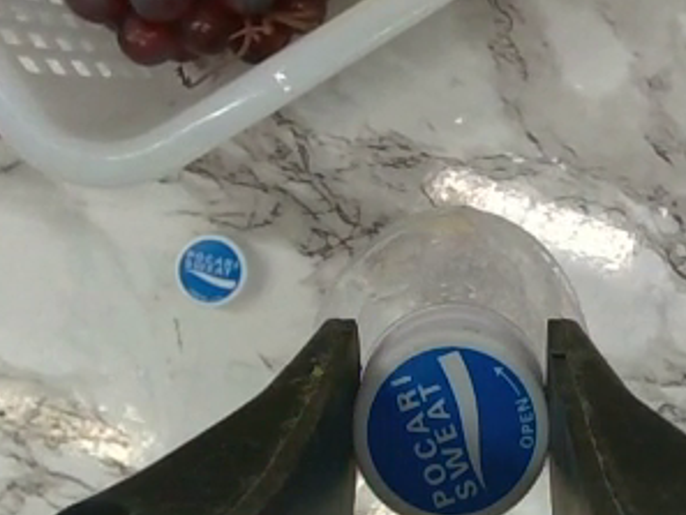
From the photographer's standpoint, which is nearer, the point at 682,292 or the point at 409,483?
the point at 409,483

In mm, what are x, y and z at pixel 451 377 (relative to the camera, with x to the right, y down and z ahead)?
(15, 16, 123)

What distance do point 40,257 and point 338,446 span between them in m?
0.293

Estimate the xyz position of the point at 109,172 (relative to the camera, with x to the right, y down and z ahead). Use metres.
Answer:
(-0.067, -0.025, 0.280)

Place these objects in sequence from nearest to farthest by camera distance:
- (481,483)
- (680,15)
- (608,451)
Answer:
(608,451) < (481,483) < (680,15)

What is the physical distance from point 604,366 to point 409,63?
0.902 ft

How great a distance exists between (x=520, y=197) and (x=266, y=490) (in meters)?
0.297

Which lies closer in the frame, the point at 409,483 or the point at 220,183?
the point at 409,483

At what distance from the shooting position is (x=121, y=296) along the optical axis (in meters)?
0.389

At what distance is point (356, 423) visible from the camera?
0.128 metres

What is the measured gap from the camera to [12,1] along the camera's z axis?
0.308 metres

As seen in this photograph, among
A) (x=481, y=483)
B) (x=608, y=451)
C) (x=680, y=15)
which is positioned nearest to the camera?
(x=608, y=451)

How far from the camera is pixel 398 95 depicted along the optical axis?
14.76 inches

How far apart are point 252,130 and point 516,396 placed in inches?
10.80

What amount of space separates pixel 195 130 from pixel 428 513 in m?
0.173

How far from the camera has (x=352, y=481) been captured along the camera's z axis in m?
0.139

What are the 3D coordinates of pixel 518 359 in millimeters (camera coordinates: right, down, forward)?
(24, 14, 123)

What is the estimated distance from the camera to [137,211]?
387mm

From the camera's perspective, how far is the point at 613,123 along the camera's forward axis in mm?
366

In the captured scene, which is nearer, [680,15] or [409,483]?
[409,483]

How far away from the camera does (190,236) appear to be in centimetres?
38.5

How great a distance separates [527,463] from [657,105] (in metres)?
0.278

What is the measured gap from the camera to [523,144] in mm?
370
